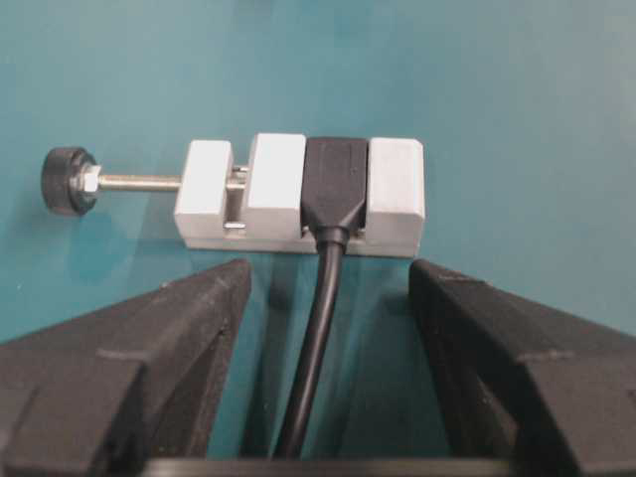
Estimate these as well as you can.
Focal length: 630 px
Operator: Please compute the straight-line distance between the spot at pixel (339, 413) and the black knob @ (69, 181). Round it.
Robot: approx. 0.08 m
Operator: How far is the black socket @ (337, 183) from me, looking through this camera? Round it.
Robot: approx. 0.14 m
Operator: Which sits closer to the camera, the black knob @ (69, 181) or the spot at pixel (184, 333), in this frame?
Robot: the spot at pixel (184, 333)
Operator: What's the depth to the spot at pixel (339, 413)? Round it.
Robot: approx. 0.14 m
